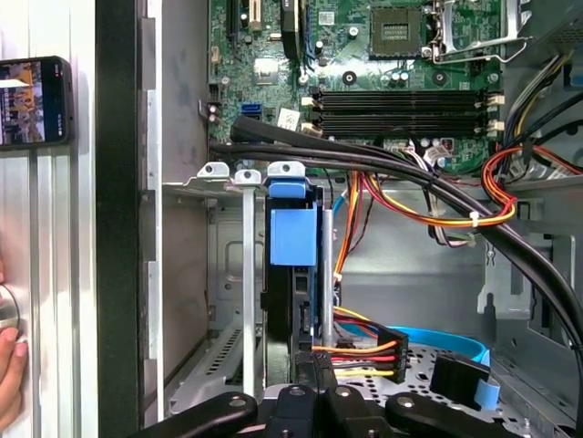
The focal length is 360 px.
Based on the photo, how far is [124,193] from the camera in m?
0.156

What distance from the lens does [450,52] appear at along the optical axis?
0.291 m

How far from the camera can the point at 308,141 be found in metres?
0.239

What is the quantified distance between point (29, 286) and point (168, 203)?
0.713ft

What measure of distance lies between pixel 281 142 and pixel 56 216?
0.241 metres

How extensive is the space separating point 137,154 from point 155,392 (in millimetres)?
108

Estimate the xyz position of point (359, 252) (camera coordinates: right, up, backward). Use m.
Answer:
(0.061, -0.026, -0.325)

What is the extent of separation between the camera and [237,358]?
0.245m

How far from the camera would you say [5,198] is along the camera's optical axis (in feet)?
1.125

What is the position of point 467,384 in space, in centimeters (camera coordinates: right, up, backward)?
(6.1, -5.6, -12.4)

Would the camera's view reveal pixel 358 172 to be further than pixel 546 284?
Yes

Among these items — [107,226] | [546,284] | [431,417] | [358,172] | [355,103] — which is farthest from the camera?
[355,103]

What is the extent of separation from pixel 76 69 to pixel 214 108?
14.5 centimetres

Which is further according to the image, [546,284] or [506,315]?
[506,315]

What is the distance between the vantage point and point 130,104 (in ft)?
0.509

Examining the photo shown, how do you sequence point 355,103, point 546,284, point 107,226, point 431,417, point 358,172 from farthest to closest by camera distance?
point 355,103, point 358,172, point 546,284, point 107,226, point 431,417

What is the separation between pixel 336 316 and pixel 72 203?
27.4 centimetres

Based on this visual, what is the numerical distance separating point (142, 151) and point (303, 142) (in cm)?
11.2

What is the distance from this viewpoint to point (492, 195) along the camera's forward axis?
0.842ft

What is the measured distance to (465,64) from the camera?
0.299m

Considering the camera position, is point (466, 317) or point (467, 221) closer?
point (467, 221)

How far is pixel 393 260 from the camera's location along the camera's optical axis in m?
0.324

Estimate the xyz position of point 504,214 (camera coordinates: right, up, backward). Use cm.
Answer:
(13.2, 0.5, -22.1)
